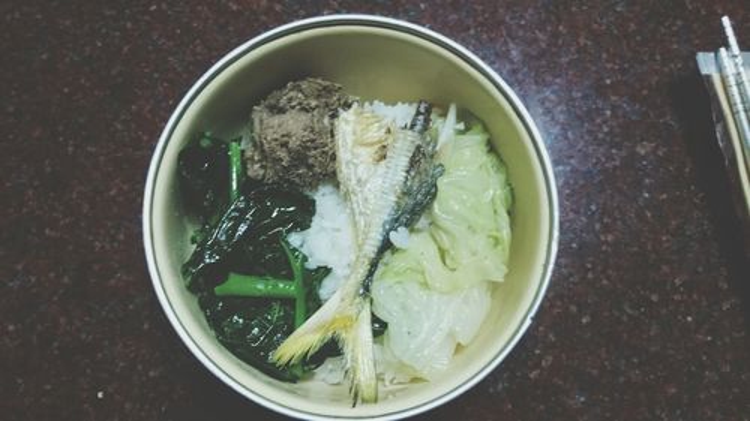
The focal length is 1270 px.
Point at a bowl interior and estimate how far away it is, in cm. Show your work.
Position in the image: (365, 80)
Edges: (215, 68), (515, 340)
Size in the image = sqrt((515 - 215)**2 + (340 - 68)**2) = 405 px
True size ~ 14.4 cm
Distance = focal length * true size / size in the image = 1270 * 14.4 / 405 = 45.2 cm
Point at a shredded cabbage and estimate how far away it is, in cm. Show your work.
Position in the image: (447, 256)
Edges: (414, 376), (483, 128)
Size in the image = sqrt((483 - 414)**2 + (376 - 128)**2) = 257 px
True size ~ 9.3 cm
Distance = focal length * true size / size in the image = 1270 * 9.3 / 257 = 46.0 cm
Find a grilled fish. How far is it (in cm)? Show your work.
Position in the image: (375, 210)
Edges: (354, 402), (420, 102)
Size in the image = sqrt((420 - 354)**2 + (402 - 102)**2) = 307 px
True size ~ 11.1 cm
Distance = focal length * true size / size in the image = 1270 * 11.1 / 307 = 45.9 cm
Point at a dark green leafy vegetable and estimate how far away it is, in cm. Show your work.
Position in the image: (264, 270)
Edges: (240, 156), (264, 372)
Size in the image = sqrt((264 - 240)**2 + (372 - 156)**2) = 217 px
True size ~ 7.9 cm
Distance = focal length * true size / size in the image = 1270 * 7.9 / 217 = 46.2 cm
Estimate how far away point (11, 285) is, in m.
0.489
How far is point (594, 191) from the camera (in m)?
0.499
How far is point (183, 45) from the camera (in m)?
0.504
